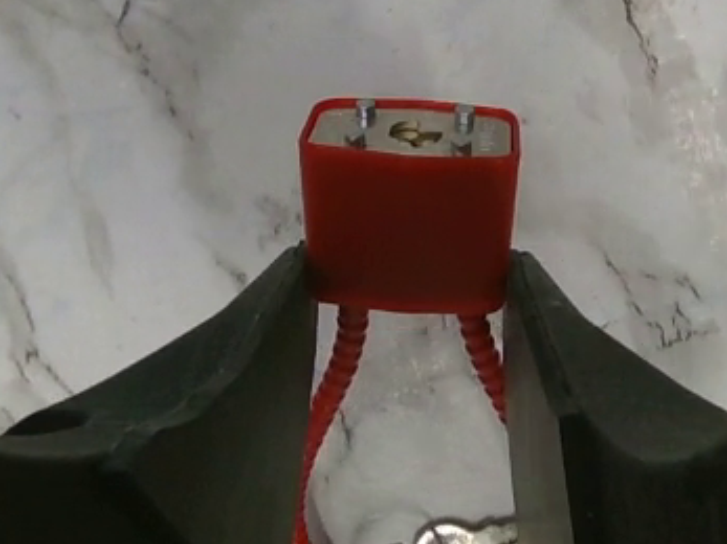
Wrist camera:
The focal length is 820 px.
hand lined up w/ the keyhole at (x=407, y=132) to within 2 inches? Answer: Yes.
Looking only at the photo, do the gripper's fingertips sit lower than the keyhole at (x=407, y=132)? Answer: Yes.
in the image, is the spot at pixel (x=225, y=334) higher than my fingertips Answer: No.
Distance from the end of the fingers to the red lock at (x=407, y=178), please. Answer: Roughly 3.3 centimeters.
